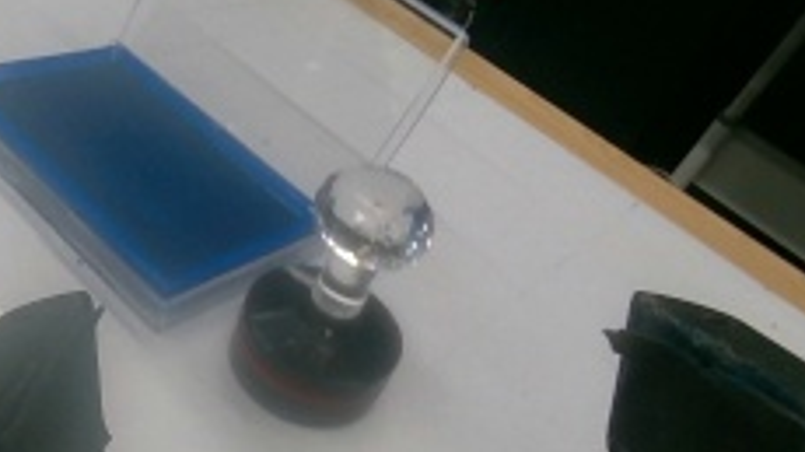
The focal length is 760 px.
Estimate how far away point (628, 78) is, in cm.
168.0
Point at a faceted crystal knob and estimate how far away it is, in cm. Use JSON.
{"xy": [372, 201], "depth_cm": 20.4}
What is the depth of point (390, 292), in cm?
29.9
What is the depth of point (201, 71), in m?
0.377
